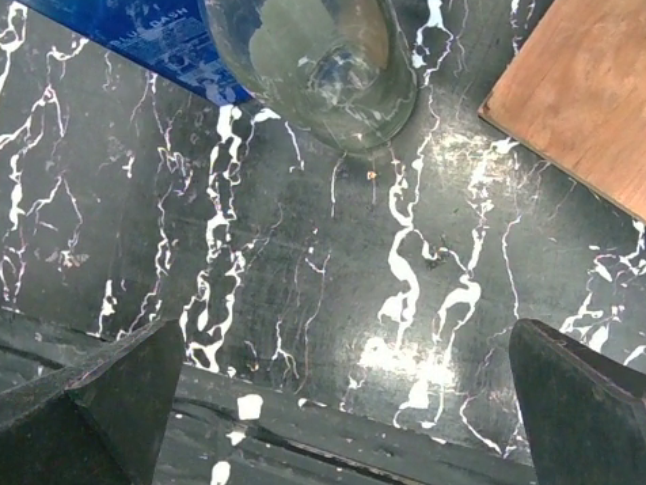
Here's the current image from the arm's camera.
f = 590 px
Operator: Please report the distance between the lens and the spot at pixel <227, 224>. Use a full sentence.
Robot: Seen from the camera, the spot at pixel <227, 224> lies at a depth of 427 mm.
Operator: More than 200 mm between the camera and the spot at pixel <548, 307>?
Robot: Yes.
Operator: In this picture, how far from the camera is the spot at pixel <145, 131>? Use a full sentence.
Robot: The distance between the camera and the spot at pixel <145, 131> comes out to 443 mm.
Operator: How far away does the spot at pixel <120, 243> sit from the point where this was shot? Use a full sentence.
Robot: The range from the camera to the spot at pixel <120, 243> is 450 mm.
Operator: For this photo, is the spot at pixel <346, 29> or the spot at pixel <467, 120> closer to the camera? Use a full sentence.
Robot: Of the spot at pixel <346, 29> and the spot at pixel <467, 120>, the lower depth value goes to the spot at pixel <346, 29>.
